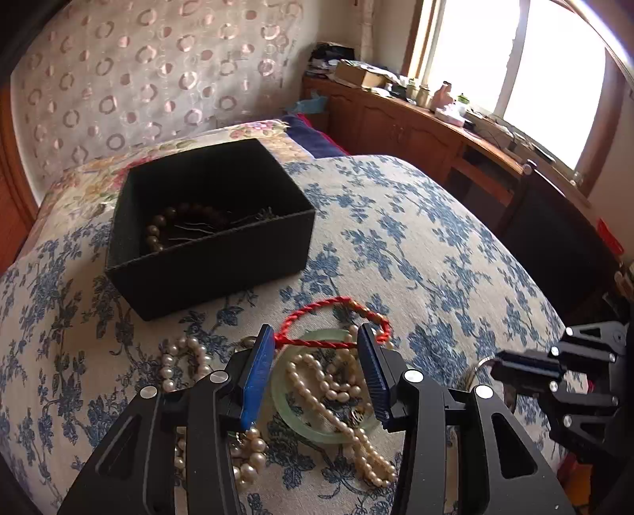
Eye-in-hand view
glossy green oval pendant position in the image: No glossy green oval pendant in this image.
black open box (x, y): (x=205, y=245)
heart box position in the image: Heart box not visible.
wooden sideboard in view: True.
